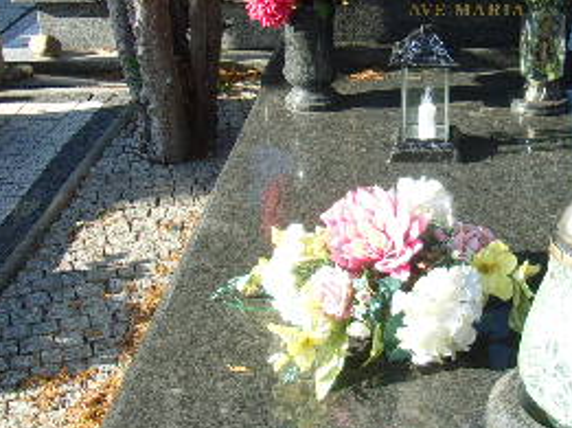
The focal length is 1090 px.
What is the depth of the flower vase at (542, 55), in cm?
265.5
